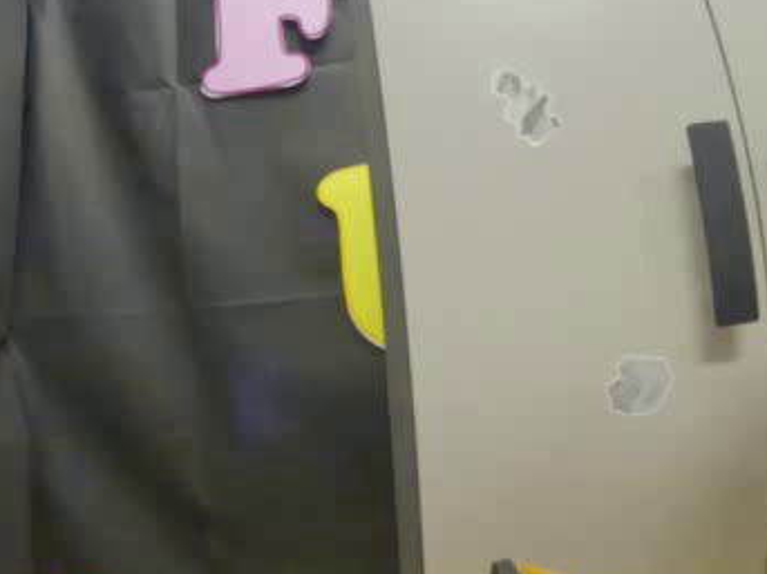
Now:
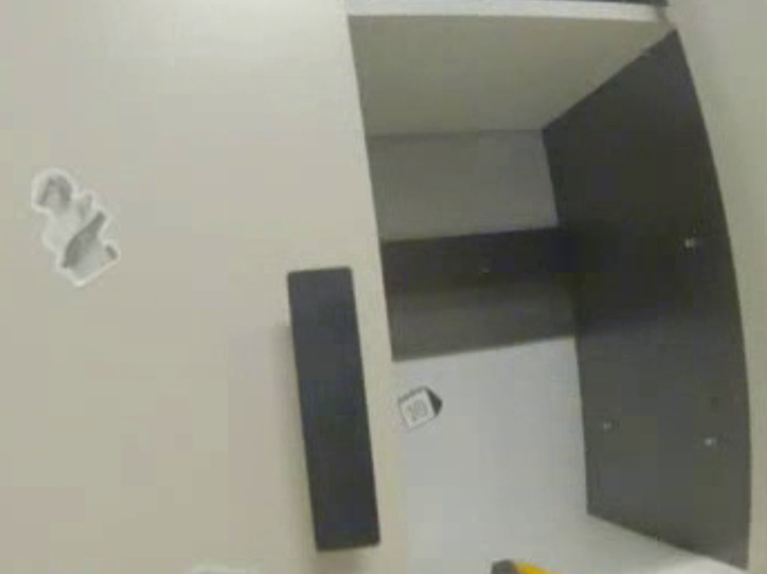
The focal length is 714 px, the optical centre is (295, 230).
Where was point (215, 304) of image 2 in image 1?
[625, 155]
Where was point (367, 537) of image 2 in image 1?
[749, 319]
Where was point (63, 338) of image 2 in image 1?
[527, 186]
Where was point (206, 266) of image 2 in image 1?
[623, 132]
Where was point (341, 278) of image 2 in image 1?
[722, 128]
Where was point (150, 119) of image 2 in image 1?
[569, 32]
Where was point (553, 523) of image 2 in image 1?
out of view
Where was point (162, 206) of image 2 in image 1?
[587, 92]
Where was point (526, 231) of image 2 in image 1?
out of view
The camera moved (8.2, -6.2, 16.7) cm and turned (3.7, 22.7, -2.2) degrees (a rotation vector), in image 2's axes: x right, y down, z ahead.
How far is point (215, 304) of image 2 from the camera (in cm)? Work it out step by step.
Same point in image 1: (625, 155)
Lens distortion: too large to triangulate
Depth by eye ≈ 35.8 cm
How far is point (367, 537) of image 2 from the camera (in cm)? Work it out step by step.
Same point in image 1: (749, 319)
Lens distortion: too large to triangulate
Depth by eye ≈ 30.4 cm
